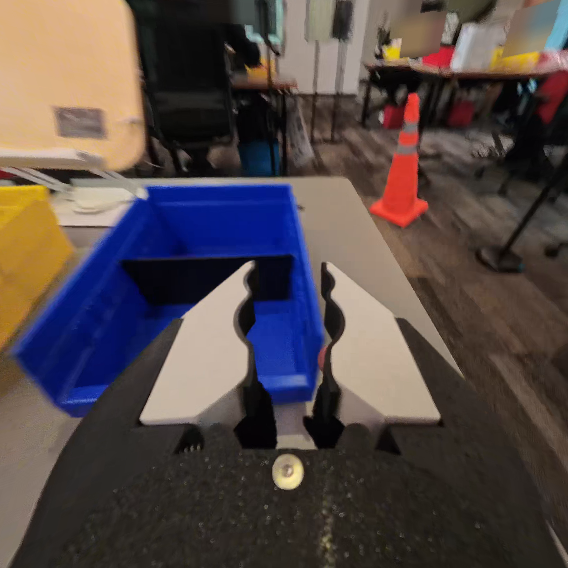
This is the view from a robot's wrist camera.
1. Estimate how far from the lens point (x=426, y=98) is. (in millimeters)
About 2287 millimeters
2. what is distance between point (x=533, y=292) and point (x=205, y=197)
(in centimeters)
About 168 centimeters
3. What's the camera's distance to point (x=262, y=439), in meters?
About 0.23 meters
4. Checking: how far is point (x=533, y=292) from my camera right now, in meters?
About 1.30 meters
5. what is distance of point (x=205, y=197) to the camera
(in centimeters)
About 40 centimeters
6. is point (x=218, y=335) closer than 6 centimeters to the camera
No
